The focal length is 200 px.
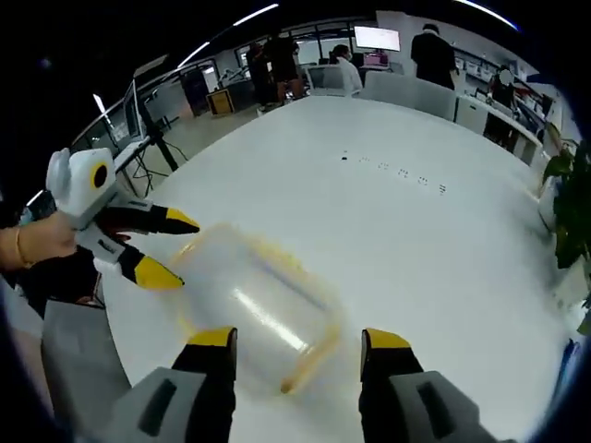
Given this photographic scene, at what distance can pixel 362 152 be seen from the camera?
1.295 feet

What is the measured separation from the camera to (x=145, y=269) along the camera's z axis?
139 millimetres

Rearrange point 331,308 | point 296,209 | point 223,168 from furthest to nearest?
point 223,168, point 296,209, point 331,308

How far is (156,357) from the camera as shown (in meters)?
0.184

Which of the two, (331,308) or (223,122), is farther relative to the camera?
(223,122)

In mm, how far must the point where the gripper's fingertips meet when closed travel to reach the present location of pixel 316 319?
83

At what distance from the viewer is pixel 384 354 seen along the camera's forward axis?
7.1 centimetres

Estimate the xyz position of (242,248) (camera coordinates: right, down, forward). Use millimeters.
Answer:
(-81, 18, 281)

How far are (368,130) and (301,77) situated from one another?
11.708ft

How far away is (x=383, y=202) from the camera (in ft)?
0.952

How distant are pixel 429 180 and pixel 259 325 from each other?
38.8 centimetres

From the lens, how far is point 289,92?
297.0 cm

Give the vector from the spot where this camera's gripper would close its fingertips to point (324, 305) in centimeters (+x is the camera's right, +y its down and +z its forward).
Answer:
(2.0, 2.2, 8.3)

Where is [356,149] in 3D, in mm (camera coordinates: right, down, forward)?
(140, -206, 409)

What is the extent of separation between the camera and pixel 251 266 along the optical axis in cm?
25.9

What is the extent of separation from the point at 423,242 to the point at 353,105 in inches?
28.26

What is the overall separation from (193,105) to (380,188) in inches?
254.24

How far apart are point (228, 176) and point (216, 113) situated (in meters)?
5.153

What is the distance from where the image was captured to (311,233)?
10.89 inches

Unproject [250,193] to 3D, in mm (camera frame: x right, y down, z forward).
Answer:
(-89, -84, 361)

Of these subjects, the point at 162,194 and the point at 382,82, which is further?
the point at 382,82

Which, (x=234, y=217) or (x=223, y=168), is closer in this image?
(x=234, y=217)

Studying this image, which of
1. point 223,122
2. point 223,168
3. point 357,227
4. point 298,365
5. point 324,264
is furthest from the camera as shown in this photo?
point 223,122

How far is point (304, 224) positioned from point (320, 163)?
0.172 m

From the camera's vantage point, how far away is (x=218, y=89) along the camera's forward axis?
347.7cm

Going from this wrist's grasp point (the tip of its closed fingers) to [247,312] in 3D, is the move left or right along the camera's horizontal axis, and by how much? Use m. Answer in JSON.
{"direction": "left", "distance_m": 0.071}

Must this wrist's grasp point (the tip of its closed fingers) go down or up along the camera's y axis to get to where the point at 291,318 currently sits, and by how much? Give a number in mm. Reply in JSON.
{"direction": "down", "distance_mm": 37}
